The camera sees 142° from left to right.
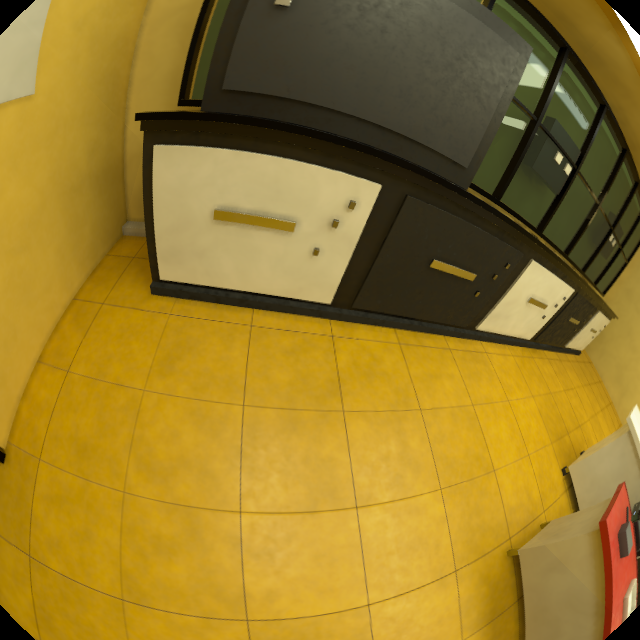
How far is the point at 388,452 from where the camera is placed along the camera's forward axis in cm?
127.2

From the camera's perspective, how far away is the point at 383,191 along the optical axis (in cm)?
122.8

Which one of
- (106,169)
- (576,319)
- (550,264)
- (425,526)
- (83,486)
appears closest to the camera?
(83,486)

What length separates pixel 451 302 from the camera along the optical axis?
186.6 cm

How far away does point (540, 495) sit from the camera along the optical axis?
1.187 meters

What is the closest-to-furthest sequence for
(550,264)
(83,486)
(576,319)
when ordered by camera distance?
1. (83,486)
2. (550,264)
3. (576,319)

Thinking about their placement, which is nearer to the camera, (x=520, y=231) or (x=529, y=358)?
(x=520, y=231)

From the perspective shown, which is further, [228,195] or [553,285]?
[553,285]

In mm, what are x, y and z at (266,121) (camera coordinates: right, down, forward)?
(-225, -835, 846)

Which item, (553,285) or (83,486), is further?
(553,285)

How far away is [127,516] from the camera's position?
25.95 inches

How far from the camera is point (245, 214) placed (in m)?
1.214

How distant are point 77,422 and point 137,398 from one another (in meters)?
0.391

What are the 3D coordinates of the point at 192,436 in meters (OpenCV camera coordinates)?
(-0.608, 0.555, 1.041)

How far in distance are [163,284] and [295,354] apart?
101.3cm

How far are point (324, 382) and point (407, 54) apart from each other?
189.1 centimetres

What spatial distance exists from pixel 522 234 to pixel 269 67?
6.199ft

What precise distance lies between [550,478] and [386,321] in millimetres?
2159

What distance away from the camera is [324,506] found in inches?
39.01

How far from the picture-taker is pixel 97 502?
630 millimetres

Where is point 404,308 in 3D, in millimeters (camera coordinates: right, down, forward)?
(636, -87, 1872)

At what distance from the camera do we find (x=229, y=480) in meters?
0.959

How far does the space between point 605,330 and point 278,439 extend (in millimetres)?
6891
